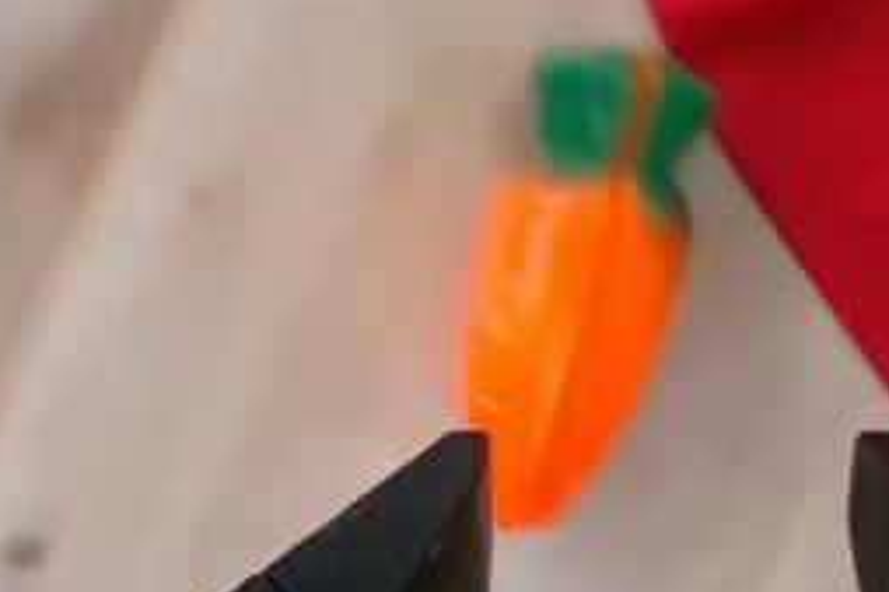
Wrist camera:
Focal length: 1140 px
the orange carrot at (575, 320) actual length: 9.0 centimetres
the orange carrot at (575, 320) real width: 3.8 centimetres
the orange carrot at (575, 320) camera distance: 19.8 centimetres
